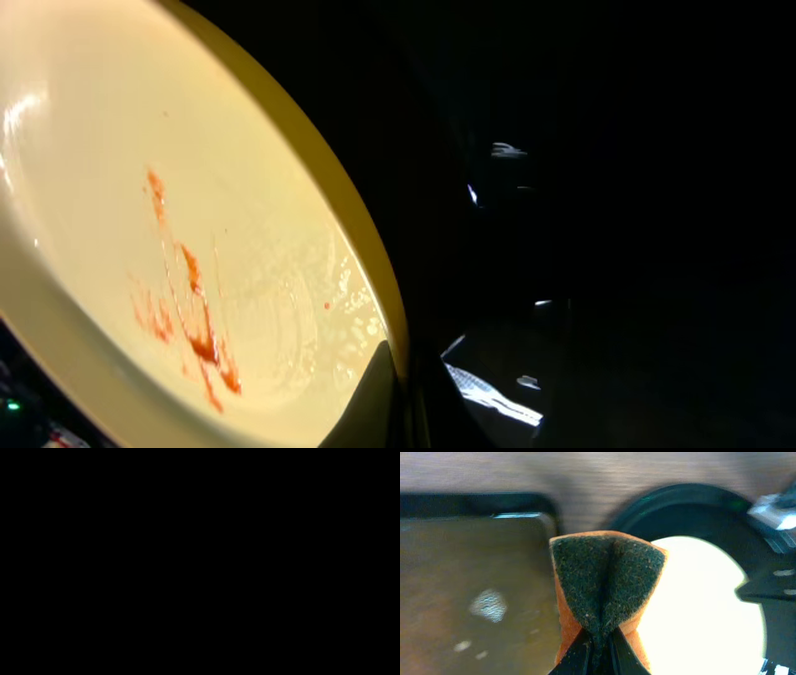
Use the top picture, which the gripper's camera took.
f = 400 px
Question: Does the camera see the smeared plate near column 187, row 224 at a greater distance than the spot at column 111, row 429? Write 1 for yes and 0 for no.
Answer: 0

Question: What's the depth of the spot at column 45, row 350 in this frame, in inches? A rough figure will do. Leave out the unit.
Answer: 7

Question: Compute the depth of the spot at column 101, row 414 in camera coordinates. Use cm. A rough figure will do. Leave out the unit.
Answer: 17

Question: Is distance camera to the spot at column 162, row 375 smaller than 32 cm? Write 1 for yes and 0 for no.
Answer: 1

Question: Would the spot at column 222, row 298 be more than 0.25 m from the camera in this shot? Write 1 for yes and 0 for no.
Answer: 0

